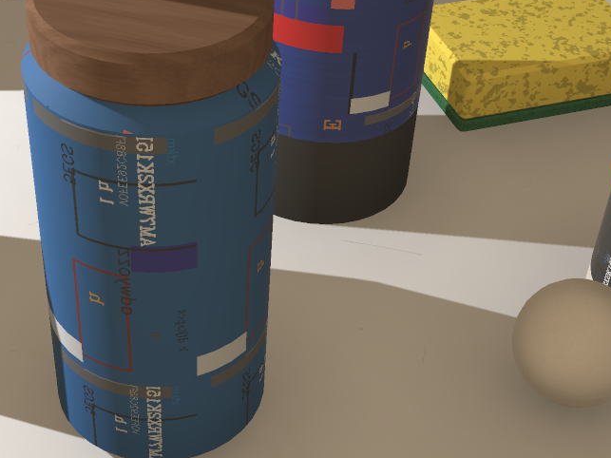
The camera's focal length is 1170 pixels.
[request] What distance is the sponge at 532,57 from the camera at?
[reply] About 514 mm from the camera.
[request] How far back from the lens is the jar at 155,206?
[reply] Close to 298 mm.
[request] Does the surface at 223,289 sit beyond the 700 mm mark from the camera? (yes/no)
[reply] No.
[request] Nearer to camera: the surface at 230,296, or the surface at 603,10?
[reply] the surface at 230,296
